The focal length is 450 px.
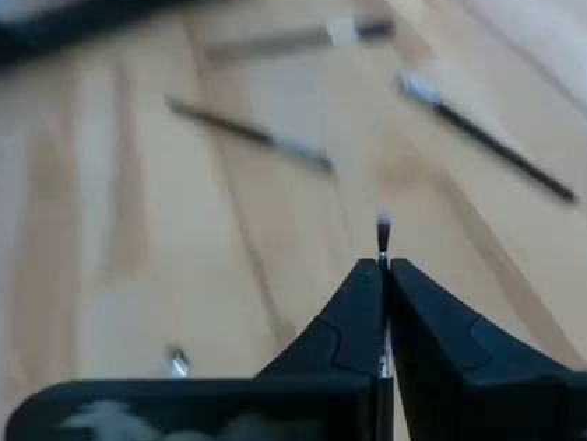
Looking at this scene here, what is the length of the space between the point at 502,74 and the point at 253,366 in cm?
23.7

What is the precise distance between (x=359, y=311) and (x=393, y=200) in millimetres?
183

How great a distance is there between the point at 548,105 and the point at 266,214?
18.4 centimetres

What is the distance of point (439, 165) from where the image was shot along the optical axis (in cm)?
25.7

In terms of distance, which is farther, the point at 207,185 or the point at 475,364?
the point at 207,185

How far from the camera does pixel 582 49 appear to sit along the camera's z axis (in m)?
0.28

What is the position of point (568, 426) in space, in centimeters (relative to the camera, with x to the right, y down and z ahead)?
(2.3, 1.7, 3.5)

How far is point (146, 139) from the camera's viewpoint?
1.137ft

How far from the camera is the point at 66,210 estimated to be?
1.062 feet

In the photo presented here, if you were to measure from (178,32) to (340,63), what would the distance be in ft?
0.58

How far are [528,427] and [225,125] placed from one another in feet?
1.02

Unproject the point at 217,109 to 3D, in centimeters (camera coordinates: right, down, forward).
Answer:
(-5.5, -8.2, 34.4)

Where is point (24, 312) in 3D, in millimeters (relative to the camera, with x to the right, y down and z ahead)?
(-152, 52, 281)

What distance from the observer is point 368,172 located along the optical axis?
26.9 centimetres

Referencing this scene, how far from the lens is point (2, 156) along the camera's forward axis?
384mm

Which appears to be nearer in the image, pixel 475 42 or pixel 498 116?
pixel 498 116

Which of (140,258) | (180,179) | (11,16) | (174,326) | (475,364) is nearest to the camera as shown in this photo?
(475,364)

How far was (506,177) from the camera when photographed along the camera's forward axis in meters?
0.24

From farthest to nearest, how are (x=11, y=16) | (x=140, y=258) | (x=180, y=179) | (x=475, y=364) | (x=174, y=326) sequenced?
(x=11, y=16)
(x=180, y=179)
(x=140, y=258)
(x=174, y=326)
(x=475, y=364)

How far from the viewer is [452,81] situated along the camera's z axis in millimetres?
294

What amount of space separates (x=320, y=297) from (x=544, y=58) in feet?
0.72

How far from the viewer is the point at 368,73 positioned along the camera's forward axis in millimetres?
323

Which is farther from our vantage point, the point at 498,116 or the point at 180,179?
the point at 180,179
